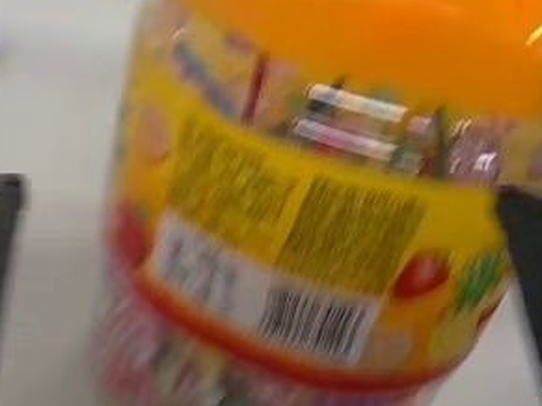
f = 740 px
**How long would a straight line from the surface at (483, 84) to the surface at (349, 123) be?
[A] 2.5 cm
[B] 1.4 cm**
[A]

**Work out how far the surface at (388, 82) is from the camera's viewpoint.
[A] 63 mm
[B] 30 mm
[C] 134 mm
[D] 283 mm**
[C]

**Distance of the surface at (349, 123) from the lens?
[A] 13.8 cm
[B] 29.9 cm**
[A]

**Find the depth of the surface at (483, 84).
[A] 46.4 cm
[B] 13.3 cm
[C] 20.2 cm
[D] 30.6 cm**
[B]

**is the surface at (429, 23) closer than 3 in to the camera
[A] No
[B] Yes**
[A]

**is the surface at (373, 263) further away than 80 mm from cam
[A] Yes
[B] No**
[A]

